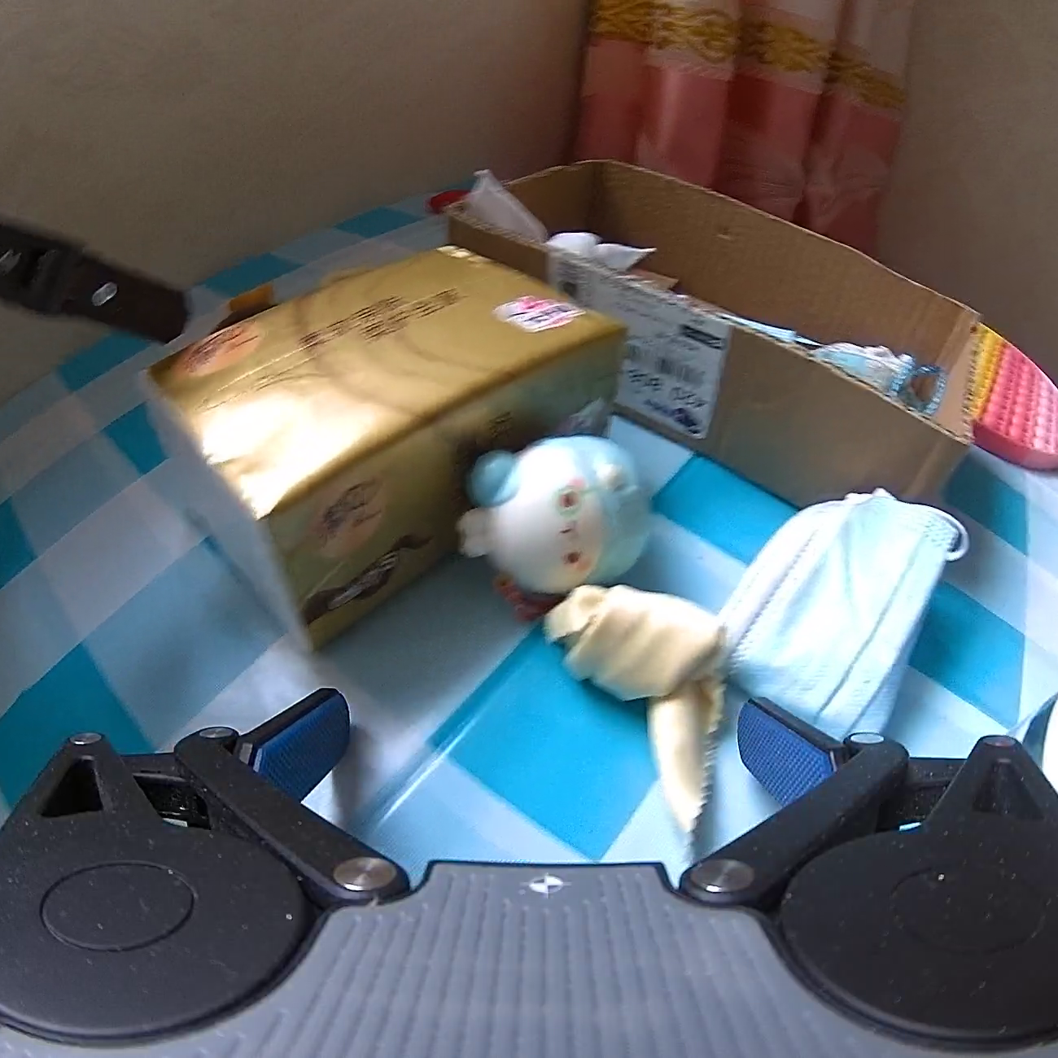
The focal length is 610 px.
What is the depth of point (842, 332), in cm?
28.0
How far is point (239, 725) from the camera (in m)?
0.150
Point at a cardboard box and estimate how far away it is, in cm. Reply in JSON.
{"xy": [770, 343], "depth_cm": 18.5}
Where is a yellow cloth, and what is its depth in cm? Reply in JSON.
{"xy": [636, 640], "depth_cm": 15.0}
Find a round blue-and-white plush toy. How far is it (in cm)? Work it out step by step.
Location: (561, 513)
Edge pixels: (460, 541), (644, 493)
Span in the image = √((644 - 460)² + (541 - 493)²) = 190 px
Physical span ≈ 5.3 cm
Depth = focal length · physical span / span in the image = 610 · 5.3 / 190 = 17.0 cm
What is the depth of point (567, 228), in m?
0.307
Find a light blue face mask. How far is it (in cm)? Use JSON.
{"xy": [835, 599], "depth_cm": 15.9}
